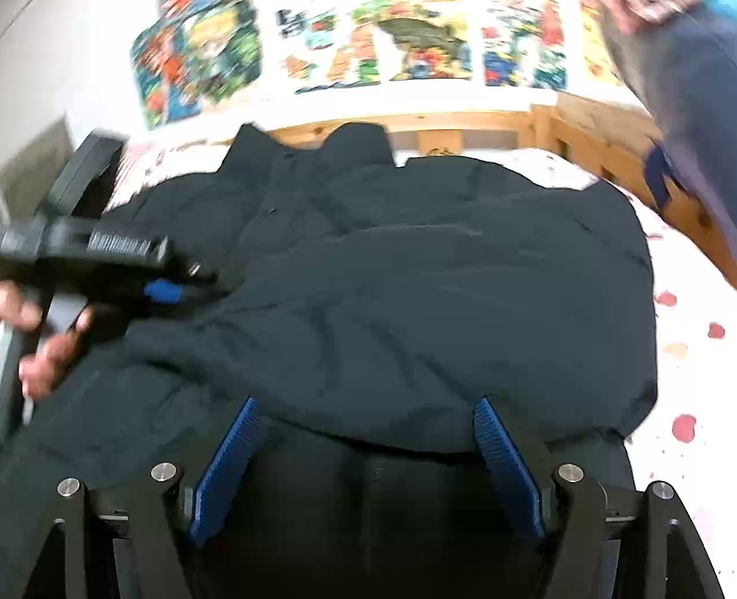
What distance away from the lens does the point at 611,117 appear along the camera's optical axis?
0.515m

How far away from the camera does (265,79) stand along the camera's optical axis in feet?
3.019

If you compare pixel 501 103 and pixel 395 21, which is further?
pixel 501 103

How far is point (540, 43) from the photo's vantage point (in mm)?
737

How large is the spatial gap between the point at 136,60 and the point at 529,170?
1335mm

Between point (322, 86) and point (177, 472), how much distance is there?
1095 millimetres

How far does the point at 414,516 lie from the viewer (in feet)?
0.330

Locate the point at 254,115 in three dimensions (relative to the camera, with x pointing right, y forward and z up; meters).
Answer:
(-0.363, 0.999, 0.593)

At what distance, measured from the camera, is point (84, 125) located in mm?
1044

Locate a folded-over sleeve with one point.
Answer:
(418, 333)

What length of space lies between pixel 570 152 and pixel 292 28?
0.840m

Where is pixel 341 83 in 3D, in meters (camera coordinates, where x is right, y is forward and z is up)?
(-0.077, 0.912, 0.637)

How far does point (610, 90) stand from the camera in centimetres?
76.7

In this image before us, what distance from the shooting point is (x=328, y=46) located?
84.1 centimetres

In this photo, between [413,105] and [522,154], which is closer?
[522,154]

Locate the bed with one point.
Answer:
[708, 438]

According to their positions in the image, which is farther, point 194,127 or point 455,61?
point 194,127

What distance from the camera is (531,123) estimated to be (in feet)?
2.749
